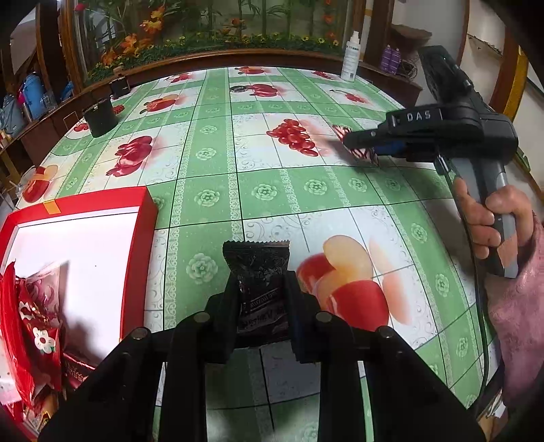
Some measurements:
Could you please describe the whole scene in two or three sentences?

A table is covered with a green and white checked cloth printed with red fruit, and a black gripper reaches towards a dark packet on it. A red box with a white interior holding shiny red packets is at the lower left, while a hand on the right holds another gripper near a red and white striped item. A white bottle, dark cup-like objects and some greenery with orange flowers can be seen towards the back.

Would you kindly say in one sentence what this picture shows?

The picture shows a table with a fruit-patterned cloth, a black packet at the gripper's jaws, a red box of packets and a hand holding another black gripper.

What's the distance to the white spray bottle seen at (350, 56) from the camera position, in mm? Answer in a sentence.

I'd estimate 418 mm.

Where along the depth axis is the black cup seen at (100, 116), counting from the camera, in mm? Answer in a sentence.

It's 241 mm away.

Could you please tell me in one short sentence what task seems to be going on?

Packets seem to be being picked up with grippers, perhaps to go into the box.

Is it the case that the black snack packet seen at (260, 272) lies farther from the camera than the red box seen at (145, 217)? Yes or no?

No

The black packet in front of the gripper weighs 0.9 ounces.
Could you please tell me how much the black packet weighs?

The black packet weighs 0.9 ounces.

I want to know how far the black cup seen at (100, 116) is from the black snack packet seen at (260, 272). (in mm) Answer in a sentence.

It comes to 368 mm.

